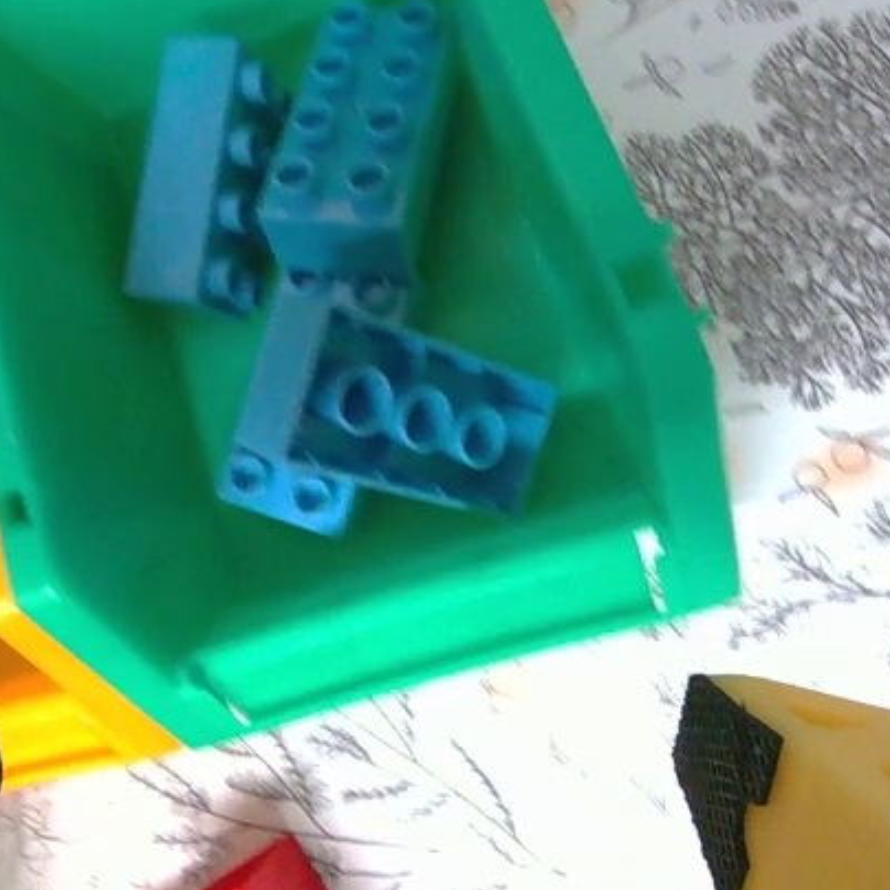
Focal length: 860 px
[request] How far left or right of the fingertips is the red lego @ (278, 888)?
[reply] Close to 1.2 centimeters to the left.
